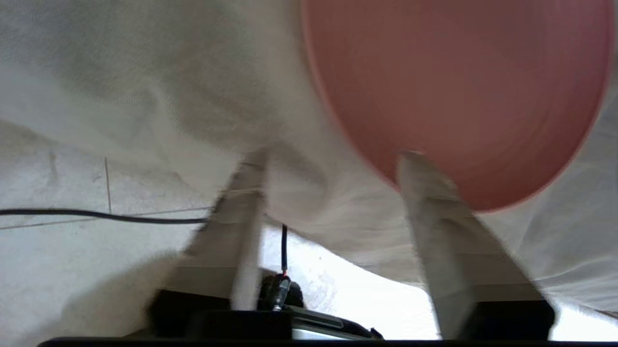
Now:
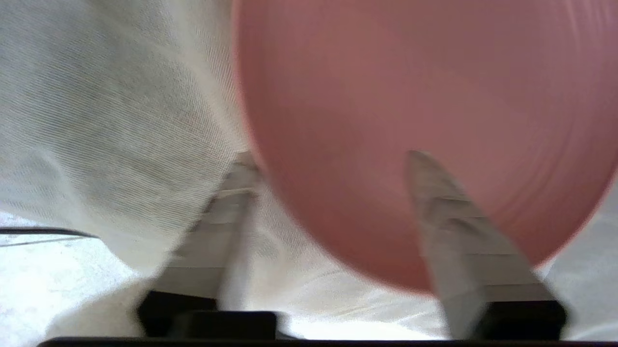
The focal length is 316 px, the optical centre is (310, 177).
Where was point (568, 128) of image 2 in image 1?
[554, 82]
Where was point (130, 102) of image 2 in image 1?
[213, 48]
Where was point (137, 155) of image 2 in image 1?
[216, 91]
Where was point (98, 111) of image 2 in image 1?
[190, 54]
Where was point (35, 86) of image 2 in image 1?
[148, 32]
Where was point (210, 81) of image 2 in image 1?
[274, 33]
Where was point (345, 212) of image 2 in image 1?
[375, 143]
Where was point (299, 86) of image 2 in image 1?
[340, 40]
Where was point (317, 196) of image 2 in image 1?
[354, 129]
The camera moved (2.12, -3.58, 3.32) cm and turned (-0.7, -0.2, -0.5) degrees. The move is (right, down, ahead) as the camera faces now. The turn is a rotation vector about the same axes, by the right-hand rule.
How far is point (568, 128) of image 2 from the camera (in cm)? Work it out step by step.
Match in image 1: (554, 82)
Lens distortion: small
Without the rotation = (554, 82) rotated by (0.7, 0.2, 0.5) degrees = (558, 80)
Parallax in y = 80 - 128 = -48 px
Pixels from centre = 80 - 177 = -97 px
Depth = (focal length · move down - pixels from centre · move ahead) / parallax = (316 · (-3.58) - (-97) · 3.32) / (-48) = (-1131.28 - (-322.04)) / (-48) = -809.24 / (-48) = 16.9 cm
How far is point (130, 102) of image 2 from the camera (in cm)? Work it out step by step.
Match in image 1: (213, 48)
Lens distortion: small
Without the rotation = (213, 48) rotated by (0.7, 0.2, 0.5) degrees = (215, 43)
Parallax in x = 215 - 130 = 85 px
Pixels from centre = 215 - 310 = -95 px
Depth = (focal length · move right - pixels from centre · move ahead) / parallax = (316 · 2.12 - (-95) · 3.32) / 85 = (669.92 - (-315.4)) / 85 = 985.32 / 85 = 11.6 cm
